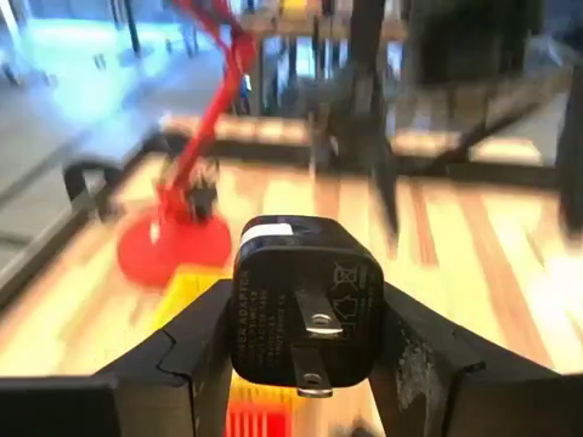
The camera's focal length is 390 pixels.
The spot at (x=207, y=365) — depth? Roughly is fine. That's 0.07 m.
Estimate, in the real 3D scene, the distance from the spot at (x=552, y=311) to the spot at (x=207, y=365). Roughly is fine. 0.51 m
Can you tell how far the spot at (x=552, y=311) is from the camera? Roughly is fine. The depth is 0.46 m.
From where the camera is, is the spot at (x=550, y=91) the more distant one compared to the spot at (x=63, y=228)? Answer yes or no. no
Range to the spot at (x=262, y=333)? Roughly is fine. It's roughly 0.08 m from the lens.
distance camera the spot at (x=232, y=248)
Roughly is fine. That's 0.52 m.
Say the depth of the spot at (x=56, y=357). Roughly is fine. 0.38 m or so.
Tell me how far it is between the spot at (x=262, y=333) and the spot at (x=232, y=248). Roughly is fine. My estimate is 0.44 m.
